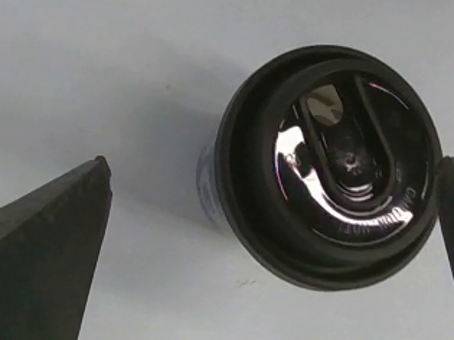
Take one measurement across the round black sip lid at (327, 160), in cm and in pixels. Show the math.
True size ≈ 8.8 cm
Edges: (327, 46), (327, 288)
Size in the image = 288 - 46 = 242 px
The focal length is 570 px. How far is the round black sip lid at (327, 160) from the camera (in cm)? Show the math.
Depth = focal length · true size / size in the image = 570 · 8.8 / 242 = 20.7 cm
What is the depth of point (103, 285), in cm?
26.5
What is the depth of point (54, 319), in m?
0.11
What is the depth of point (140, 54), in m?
0.29
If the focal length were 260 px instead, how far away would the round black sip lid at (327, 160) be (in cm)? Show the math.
Depth = focal length · true size / size in the image = 260 · 8.8 / 242 = 9.5 cm
